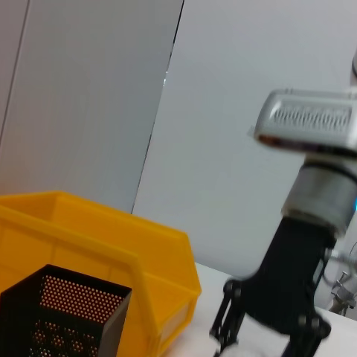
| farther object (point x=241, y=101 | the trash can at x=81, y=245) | point x=241, y=101 |
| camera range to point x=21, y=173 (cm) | 56.1 |
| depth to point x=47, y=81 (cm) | 55.8 |
